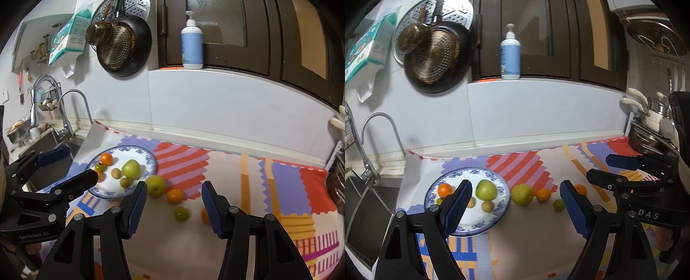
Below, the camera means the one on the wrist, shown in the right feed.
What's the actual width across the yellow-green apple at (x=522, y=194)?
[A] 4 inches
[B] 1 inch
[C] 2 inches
[C] 2 inches
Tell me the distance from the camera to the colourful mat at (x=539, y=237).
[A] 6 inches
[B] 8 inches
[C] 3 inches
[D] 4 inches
[B] 8 inches
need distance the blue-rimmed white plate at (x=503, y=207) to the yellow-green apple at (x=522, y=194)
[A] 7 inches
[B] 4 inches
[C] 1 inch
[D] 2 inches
[D] 2 inches
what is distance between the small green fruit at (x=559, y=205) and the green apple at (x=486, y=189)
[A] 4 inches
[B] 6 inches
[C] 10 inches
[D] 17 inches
[B] 6 inches
